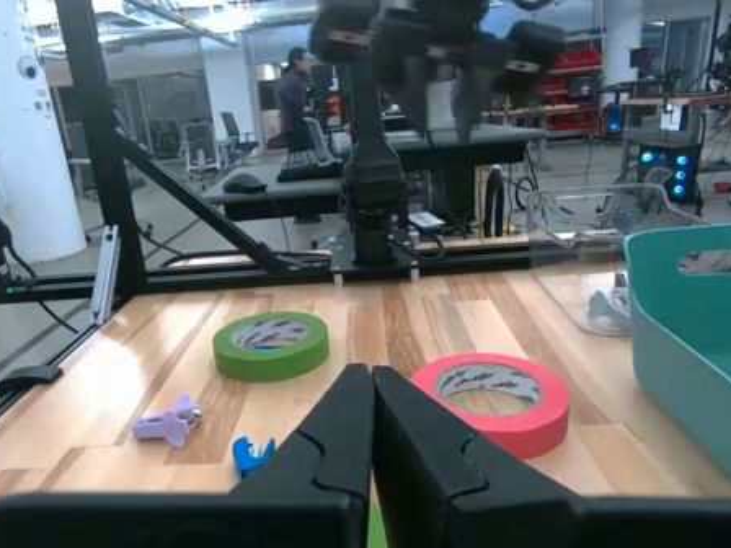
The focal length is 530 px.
Let me know the depth of the pink tape roll located at (527,433). Roughly is fine. Don't use digits.
Answer: thirty-six centimetres
Let me know the depth of the green tape roll located at (271,348). Roughly is fine. Don't use digits.
Answer: fifty-two centimetres
Is the green tape roll located at (271,348) located at the right of the gripper, in this picture?
Answer: nope
Relative to the TCP, is the pink tape roll located at (527,433) off to the right?
Answer: yep
What vertical jog, in the gripper frame, puts the fingertips in line with the pink tape roll located at (527,433)? Roughly is fine. Don't use digits.
Answer: down by sixteen centimetres
